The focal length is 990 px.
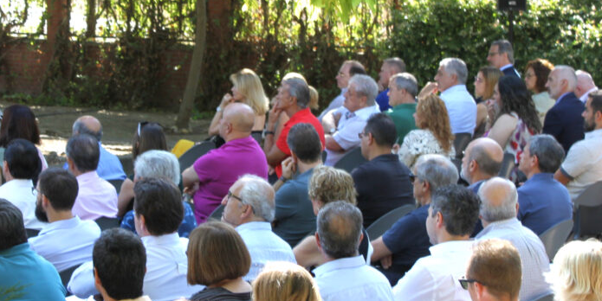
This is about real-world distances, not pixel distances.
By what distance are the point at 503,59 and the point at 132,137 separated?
6.52 m

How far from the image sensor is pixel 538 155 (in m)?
6.00

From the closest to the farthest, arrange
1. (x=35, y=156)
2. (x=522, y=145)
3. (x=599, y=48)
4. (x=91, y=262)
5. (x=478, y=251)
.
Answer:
(x=478, y=251) < (x=91, y=262) < (x=35, y=156) < (x=522, y=145) < (x=599, y=48)

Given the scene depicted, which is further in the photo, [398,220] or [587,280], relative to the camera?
[398,220]

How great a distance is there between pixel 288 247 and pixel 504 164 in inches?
135

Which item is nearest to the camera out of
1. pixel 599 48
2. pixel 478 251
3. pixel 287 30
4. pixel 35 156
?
pixel 478 251

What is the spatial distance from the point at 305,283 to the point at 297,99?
4556 millimetres

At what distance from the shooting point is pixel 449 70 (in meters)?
8.39

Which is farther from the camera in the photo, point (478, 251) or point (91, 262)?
point (91, 262)

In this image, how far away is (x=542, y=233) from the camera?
5751 mm

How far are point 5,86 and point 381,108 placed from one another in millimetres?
10531

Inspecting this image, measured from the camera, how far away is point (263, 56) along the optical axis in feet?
51.0

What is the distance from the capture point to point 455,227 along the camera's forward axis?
14.6 feet

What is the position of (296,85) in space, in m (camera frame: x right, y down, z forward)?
(-0.03, -0.50, 7.69)

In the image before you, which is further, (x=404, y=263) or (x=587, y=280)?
(x=404, y=263)

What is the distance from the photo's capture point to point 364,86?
26.1 ft

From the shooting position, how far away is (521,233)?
15.6 feet

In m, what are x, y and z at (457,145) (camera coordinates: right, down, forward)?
(1.27, -0.04, 8.25)

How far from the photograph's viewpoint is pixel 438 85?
28.0 feet

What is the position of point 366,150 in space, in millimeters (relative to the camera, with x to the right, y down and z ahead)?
(409, 2, 6297)

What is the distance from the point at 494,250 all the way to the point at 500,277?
0.09 metres

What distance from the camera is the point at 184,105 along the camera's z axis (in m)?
14.4

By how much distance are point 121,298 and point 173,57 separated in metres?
13.4
